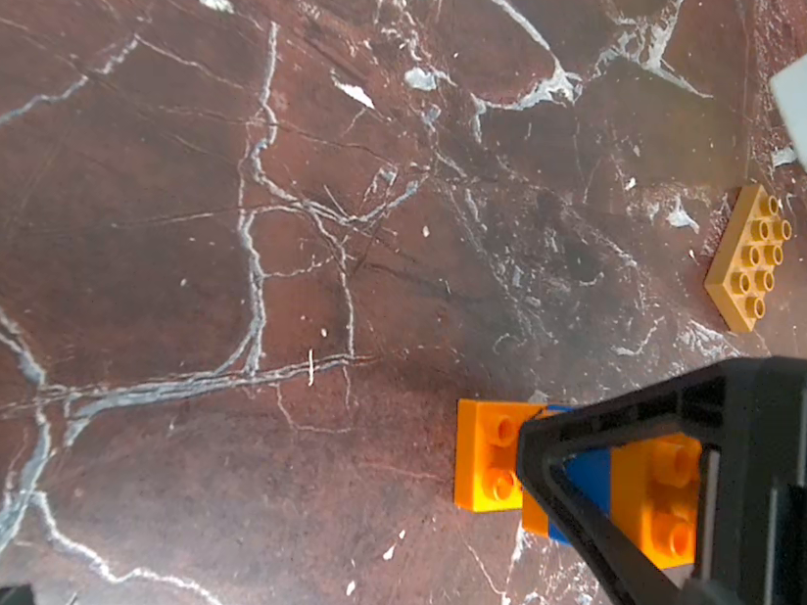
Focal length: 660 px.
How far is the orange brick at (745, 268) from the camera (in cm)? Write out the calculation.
Physical size ≈ 6.6 cm
Opposite edges: (725, 322), (772, 196)
Size in the image = √((772 − 725)² + (322 − 196)²) = 134 px
Distance from the camera = focal length × physical size ÷ size in the image = 660 × 6.6 ÷ 134 = 32.5 cm
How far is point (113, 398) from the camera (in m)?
0.157
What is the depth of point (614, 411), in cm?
15.6
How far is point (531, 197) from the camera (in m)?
0.246
